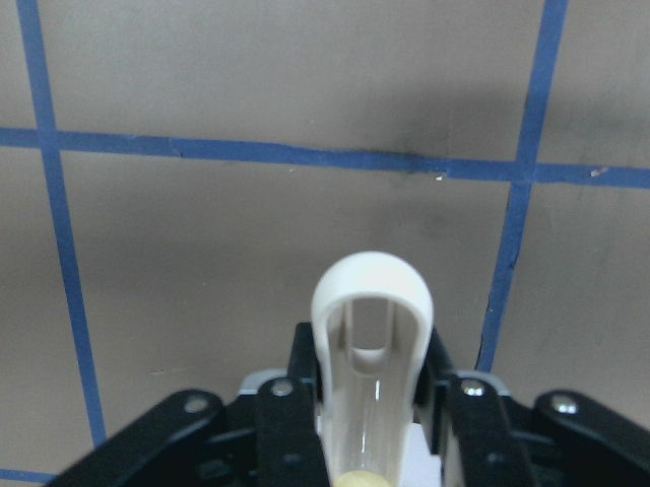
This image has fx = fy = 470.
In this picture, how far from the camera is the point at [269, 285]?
The depth is 26.2 centimeters.
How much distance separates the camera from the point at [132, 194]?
25.2 centimeters, roughly.
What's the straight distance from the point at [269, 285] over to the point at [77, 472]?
Just about 18.3 centimeters.
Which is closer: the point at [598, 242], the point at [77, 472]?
The point at [77, 472] is nearer the lens.
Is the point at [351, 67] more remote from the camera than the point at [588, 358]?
No.
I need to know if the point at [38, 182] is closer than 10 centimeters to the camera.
No.
